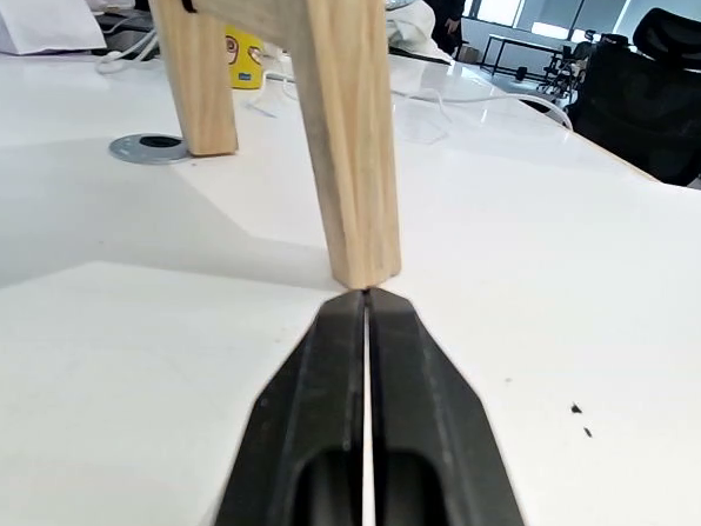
[request] Please report how much more distance separates the camera from pixel (299, 277) than from pixel (55, 363).
[reply] 6 cm.
[request] Please report how much more distance separates the camera from pixel (206, 60) than from pixel (19, 268).
[reply] 10 cm.
[request] Where along the depth axis is pixel (219, 279), counting from the camera?
[reply] 17 cm.
[request] distance from camera to pixel (259, 274)?
[reply] 18 cm.
[request] Under 30 cm from the camera, pixel (676, 353)?
[reply] Yes.
[request] Estimate how far pixel (299, 277) lies from pixel (259, 274) in the physical scene.
[reply] 2 cm.
[request] How far from pixel (55, 363) is pixel (19, 268)?
[reply] 6 cm.
